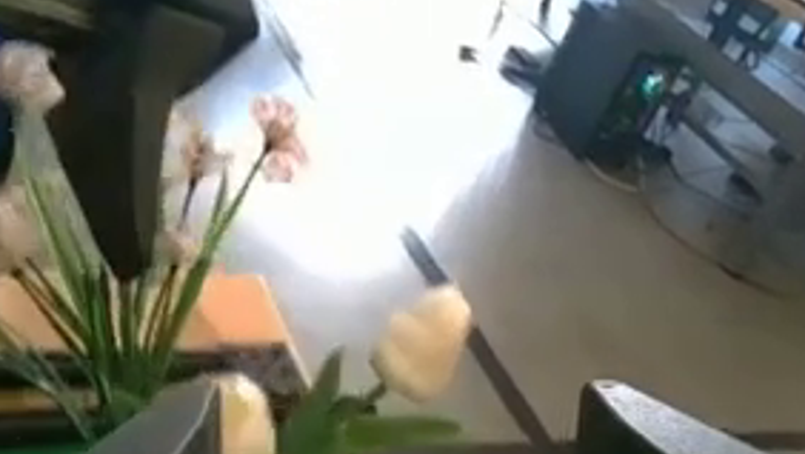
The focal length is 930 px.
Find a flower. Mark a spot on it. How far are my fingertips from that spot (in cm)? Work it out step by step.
Where the fingertips would meet: pixel (425, 428), depth ≈ 10.9 cm
Flower: pixel (418, 349), depth ≈ 32.2 cm
Ahead = object depth - fingertip depth = 32.2 - 10.9 = 21.3 cm
Right of the fingertips ≈ 1.8 cm
Down from the fingertips ≈ 0.9 cm
Distance = sqrt(ahead^2 + right^2 + down^2) = sqrt(21.3^2 + 1.8^2 + 0.9^2) = 21.4 cm
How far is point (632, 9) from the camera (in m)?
3.507
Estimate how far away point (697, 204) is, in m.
3.526
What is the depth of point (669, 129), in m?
3.709
